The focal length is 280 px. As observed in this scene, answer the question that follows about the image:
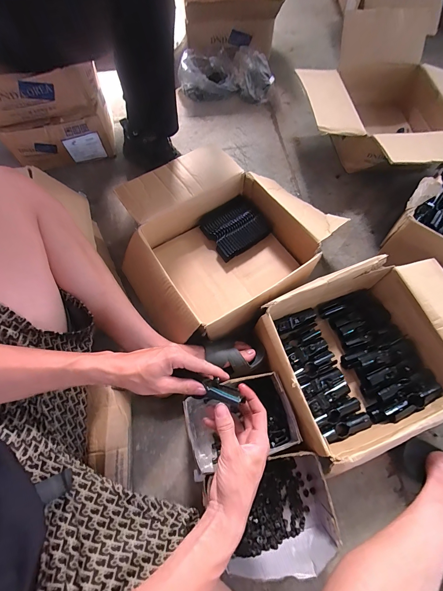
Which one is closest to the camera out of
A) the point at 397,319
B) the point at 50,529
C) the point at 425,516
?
the point at 50,529

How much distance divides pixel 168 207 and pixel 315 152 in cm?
55.9

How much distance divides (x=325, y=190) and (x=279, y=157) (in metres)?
0.186

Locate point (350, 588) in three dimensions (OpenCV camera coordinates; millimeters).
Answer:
(178, 403, 388)

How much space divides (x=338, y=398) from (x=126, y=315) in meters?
0.470

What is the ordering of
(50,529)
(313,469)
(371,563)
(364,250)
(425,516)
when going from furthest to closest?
(364,250) → (313,469) → (425,516) → (371,563) → (50,529)

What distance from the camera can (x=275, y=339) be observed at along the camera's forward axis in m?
0.544

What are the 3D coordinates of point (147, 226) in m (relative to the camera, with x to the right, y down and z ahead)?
(-0.171, -0.160, 0.650)

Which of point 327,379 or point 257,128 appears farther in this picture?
point 257,128

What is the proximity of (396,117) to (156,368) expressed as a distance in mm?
1204

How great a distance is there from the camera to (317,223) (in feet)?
2.228

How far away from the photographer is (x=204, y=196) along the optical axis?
0.685 meters

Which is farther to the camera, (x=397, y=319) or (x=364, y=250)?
(x=364, y=250)

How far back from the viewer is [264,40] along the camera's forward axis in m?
1.078

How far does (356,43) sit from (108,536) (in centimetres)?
132.4

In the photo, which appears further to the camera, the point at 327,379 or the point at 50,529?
the point at 327,379

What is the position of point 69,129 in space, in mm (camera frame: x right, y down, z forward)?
(-423, -464, 786)

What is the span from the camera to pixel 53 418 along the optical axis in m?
0.408

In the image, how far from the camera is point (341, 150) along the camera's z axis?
868 mm

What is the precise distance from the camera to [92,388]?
507 mm

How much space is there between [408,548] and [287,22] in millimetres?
1762

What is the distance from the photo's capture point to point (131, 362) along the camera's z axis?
15.20 inches

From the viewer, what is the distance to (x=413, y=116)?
933 mm
